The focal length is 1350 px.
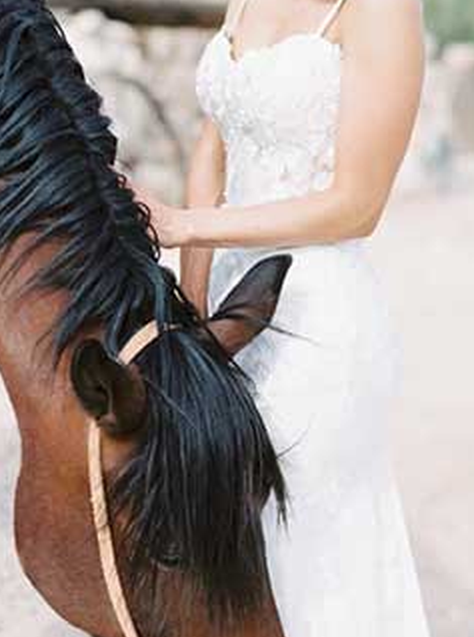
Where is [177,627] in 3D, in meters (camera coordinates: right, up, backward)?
(-0.07, -0.37, -1.59)

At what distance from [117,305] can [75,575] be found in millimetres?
335

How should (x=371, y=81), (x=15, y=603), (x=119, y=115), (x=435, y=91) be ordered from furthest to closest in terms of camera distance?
(x=435, y=91), (x=119, y=115), (x=15, y=603), (x=371, y=81)

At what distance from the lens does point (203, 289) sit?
218 cm

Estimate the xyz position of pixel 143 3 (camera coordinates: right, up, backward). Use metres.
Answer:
(-0.57, 1.90, -8.12)

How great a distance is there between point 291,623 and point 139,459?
0.49 m

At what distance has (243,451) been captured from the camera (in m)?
1.56

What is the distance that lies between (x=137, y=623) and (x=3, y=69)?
73 cm

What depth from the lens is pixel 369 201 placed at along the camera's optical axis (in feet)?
6.19

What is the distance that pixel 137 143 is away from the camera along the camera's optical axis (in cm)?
787

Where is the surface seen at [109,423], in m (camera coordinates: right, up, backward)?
(-0.15, -0.12, -1.53)

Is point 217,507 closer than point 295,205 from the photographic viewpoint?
Yes

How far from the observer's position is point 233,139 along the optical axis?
80.7 inches

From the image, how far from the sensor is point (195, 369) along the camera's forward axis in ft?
5.13

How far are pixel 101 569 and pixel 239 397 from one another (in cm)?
27

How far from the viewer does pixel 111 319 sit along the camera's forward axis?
63.5 inches

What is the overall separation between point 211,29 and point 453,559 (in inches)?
218

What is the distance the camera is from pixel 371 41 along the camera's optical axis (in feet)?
6.11

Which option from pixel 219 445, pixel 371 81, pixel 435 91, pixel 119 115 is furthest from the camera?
pixel 435 91

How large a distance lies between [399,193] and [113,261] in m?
8.72

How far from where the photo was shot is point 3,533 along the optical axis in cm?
365

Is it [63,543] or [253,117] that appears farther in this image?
[253,117]
